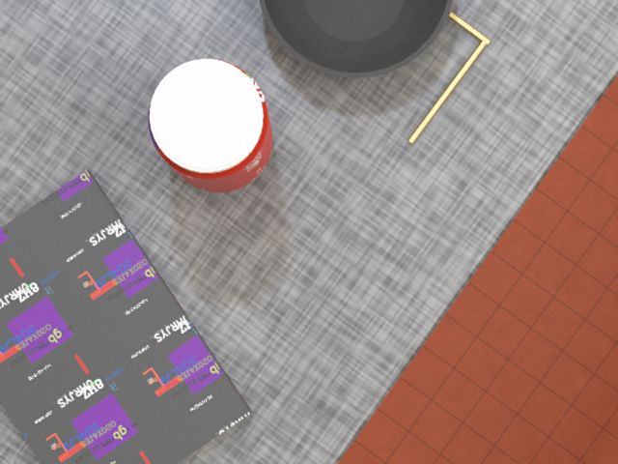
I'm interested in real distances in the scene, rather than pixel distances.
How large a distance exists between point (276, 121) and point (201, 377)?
158 mm

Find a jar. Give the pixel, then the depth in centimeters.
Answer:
(211, 125), 89.2 centimeters

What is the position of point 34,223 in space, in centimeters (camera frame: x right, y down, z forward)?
(-16.1, -0.5, 102.3)

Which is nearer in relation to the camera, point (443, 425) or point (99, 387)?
point (99, 387)

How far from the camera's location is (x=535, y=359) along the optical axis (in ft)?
5.614

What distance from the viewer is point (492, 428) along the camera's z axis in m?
1.708

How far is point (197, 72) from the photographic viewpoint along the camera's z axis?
0.893 meters

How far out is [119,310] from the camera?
1021 mm

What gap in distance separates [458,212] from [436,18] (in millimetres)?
116

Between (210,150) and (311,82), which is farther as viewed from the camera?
(311,82)

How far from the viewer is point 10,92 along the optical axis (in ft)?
3.402

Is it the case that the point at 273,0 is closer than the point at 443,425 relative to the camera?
Yes

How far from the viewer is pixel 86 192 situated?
1023 mm

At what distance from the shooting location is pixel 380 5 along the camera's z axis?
1.035 metres

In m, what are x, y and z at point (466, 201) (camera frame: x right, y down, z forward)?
(0.094, -0.018, 1.035)

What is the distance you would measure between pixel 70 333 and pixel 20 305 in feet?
0.110

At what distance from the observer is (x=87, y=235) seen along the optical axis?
1.022m

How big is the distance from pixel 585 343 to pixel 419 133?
0.729 m
